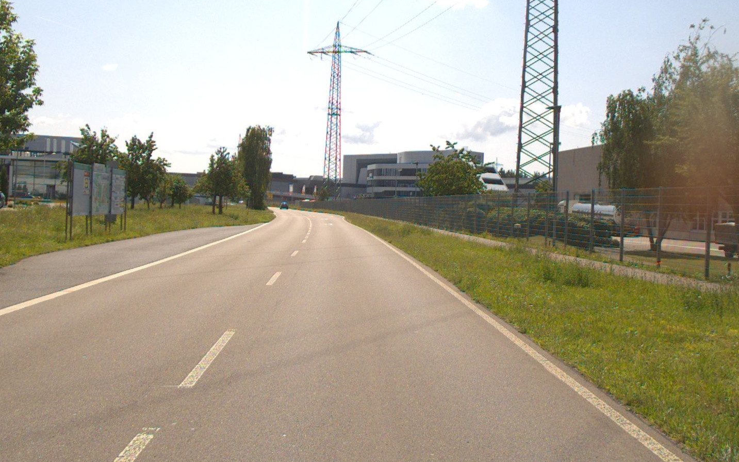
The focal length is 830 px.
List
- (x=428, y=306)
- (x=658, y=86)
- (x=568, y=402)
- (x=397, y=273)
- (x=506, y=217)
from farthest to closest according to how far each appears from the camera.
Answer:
1. (x=658, y=86)
2. (x=506, y=217)
3. (x=397, y=273)
4. (x=428, y=306)
5. (x=568, y=402)

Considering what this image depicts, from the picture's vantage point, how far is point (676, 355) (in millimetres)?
8733

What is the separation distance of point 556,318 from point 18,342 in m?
6.60

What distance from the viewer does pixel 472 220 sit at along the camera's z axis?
45098 millimetres

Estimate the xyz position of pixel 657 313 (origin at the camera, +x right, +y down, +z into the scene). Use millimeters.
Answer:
(3952, 1071, 11538)

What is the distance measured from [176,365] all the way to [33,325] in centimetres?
336

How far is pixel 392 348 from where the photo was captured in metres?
8.93

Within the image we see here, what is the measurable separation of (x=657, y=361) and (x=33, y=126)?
2115 centimetres

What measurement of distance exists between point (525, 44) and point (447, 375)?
58.8m

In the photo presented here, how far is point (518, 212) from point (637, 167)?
12.9 meters

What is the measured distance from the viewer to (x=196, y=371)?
298 inches

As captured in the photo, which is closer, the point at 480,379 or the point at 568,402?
the point at 568,402

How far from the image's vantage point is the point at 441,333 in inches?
398

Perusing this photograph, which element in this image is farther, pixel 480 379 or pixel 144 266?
pixel 144 266

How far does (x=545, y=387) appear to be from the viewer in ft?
23.7

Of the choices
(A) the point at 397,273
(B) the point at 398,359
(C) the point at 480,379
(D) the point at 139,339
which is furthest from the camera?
(A) the point at 397,273

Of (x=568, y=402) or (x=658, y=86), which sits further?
(x=658, y=86)

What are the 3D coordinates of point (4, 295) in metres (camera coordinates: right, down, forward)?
(-5.91, 0.99, 13.44)

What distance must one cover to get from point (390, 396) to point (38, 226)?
27.9 meters

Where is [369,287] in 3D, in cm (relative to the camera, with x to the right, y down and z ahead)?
(0, 100, 1548)

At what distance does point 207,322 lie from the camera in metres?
10.7

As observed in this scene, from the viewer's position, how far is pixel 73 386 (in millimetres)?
6978

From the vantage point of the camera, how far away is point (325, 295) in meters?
14.0
